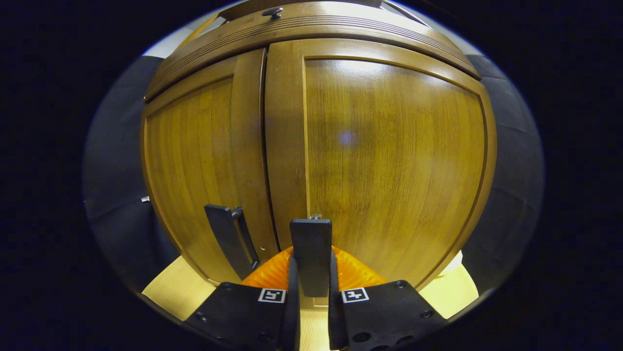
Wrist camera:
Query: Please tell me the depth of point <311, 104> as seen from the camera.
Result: The range from the camera to point <311, 104> is 10.5 cm.
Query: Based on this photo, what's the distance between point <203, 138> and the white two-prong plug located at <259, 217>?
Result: I don't see a white two-prong plug.
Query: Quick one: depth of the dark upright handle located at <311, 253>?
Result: In camera coordinates, the dark upright handle located at <311, 253> has a depth of 10.1 cm.
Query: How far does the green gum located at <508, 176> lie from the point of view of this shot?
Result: The camera can't see the green gum from here.
